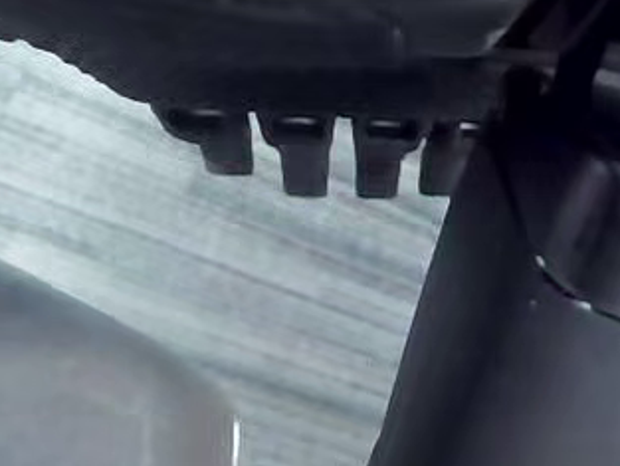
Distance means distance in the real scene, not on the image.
I want to know how far the spot at pixel column 68, row 260 is from the spot at pixel column 12, row 197.
About 6.8 centimeters.
Less than 40 centimeters between the lens and the spot at pixel column 216, row 264? Reply YES or NO.
NO
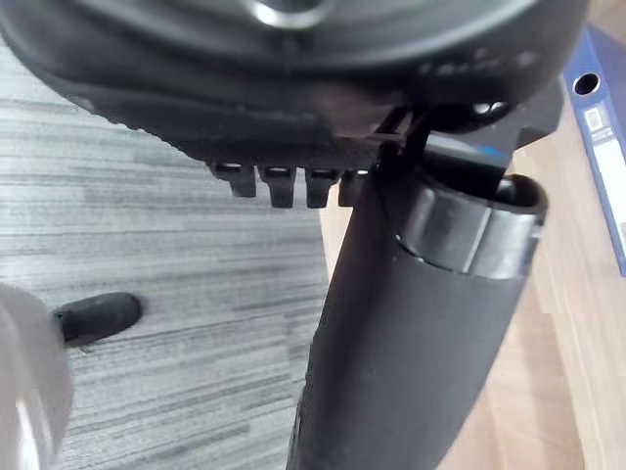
I want to know how far the spot at pixel column 247, row 285 is from the spot at pixel column 348, row 399.
About 57.6 centimeters.
Less than 44 centimeters between the lens and the spot at pixel column 255, row 290? Reply YES or NO.
NO
